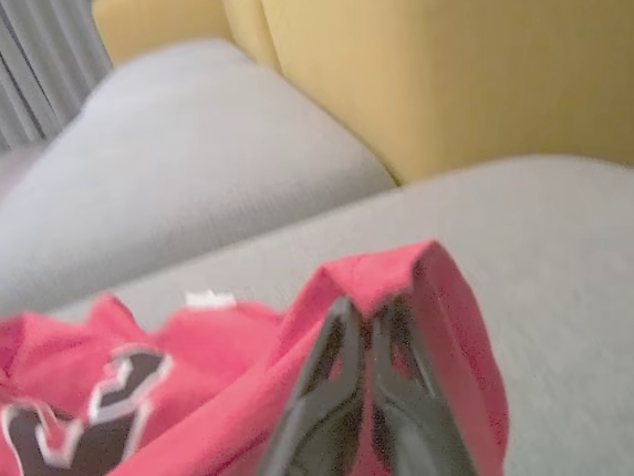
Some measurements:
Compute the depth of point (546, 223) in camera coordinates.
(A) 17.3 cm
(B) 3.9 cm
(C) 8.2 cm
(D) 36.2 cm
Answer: D
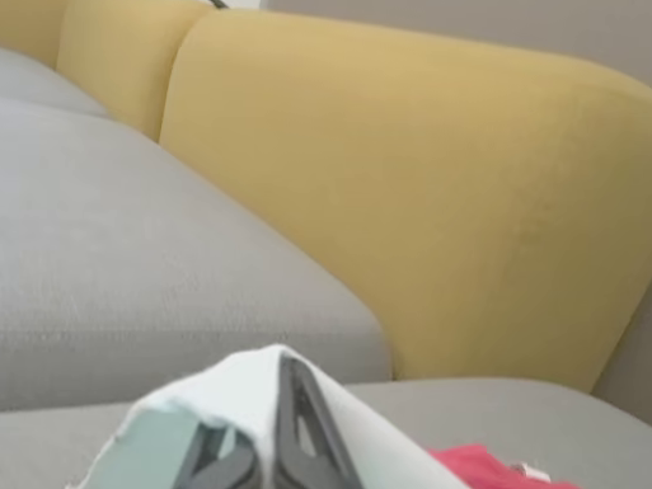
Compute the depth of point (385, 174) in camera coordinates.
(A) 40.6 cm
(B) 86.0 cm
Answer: B
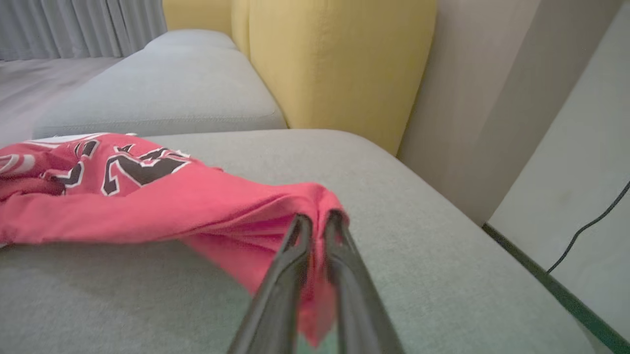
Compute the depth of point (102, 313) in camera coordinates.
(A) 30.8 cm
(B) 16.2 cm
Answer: B
